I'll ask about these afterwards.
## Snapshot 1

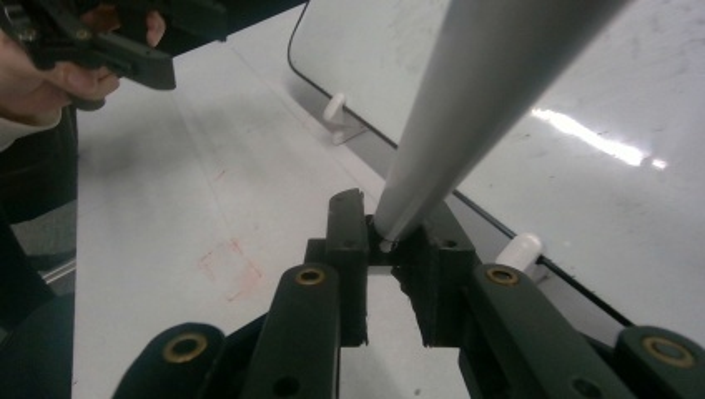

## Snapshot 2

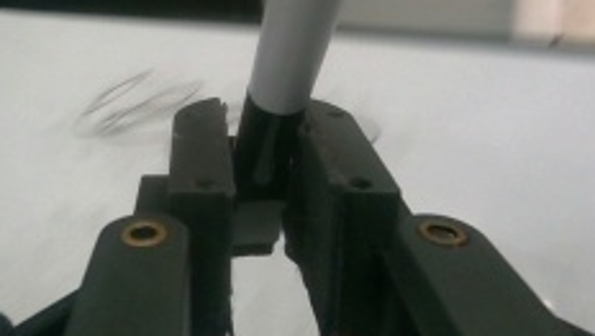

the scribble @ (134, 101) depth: 22.9 centimetres
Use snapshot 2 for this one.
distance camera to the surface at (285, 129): 9.1 centimetres
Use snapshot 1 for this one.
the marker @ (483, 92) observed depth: 3.7 centimetres
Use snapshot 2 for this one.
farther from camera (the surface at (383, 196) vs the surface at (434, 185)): The surface at (434, 185)
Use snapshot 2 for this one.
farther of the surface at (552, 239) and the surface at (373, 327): The surface at (552, 239)
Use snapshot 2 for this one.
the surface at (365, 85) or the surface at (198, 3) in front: The surface at (365, 85)
